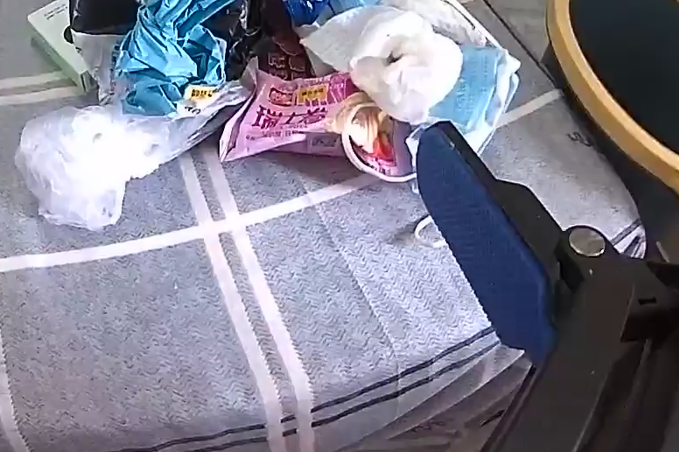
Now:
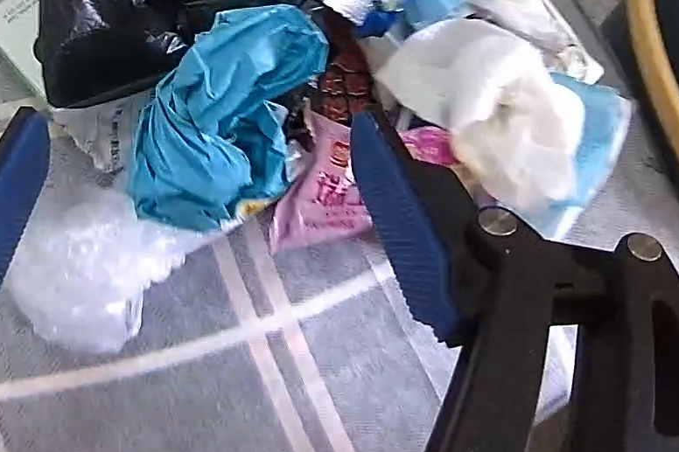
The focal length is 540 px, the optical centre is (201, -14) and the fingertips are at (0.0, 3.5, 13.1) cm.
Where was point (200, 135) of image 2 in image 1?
[161, 32]
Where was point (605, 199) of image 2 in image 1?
[528, 161]
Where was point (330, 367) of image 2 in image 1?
[270, 265]
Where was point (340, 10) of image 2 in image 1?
out of view
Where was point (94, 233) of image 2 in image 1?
[91, 125]
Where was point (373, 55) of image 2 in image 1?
[302, 33]
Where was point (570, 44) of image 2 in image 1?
[485, 39]
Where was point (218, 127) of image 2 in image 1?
[172, 28]
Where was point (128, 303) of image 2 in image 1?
[111, 192]
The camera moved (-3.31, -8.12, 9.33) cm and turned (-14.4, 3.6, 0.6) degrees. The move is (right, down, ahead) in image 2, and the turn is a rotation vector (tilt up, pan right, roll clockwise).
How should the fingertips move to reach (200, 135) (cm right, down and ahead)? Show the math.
In image 1: (161, 32)
Lens distortion: small
Without the rotation = (161, 32) rotated by (14.4, -3.6, -0.6) degrees = (126, -104)
Parallax in y = -104 - 135 = -239 px
Pixels from centre = -104 - (-14) = -90 px
Depth = (focal length * move down - pixels from centre * move ahead) / parallax = (540 * (-8.12) - (-90) * 9.33) / (-239) = (-4384.8 - (-839.7)) / (-239) = -3545.1 / (-239) = 14.8 cm
Right of the camera = (x - centre x) * depth / focal length = (200 - 201) * 14.8 / 540 = 0.0 cm
Down from the camera = (y - centre y) * depth / focal length = (135 - (-14)) * 14.8 / 540 = 4.1 cm
Offset = (right, down, depth) - fingertips = (0.0, 4.1, 14.8) - (0.0, 3.5, 13.1) = (0.0, 0.6, 1.7) cm
Would the fingertips close on that exact spot? maybe
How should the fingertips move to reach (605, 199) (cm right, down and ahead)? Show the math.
In image 1: (528, 161)
Lens distortion: too large to triangulate
Estimated depth: about 21.3 cm
Right of the camera: about 21.8 cm
Down from the camera: about 11.5 cm
Offset = (right, down, depth) - fingertips = (21.8, 11.5, 21.3) - (0.0, 3.5, 13.1) = (21.8, 8.0, 8.2) cm
Would the fingertips close on that exact spot? no
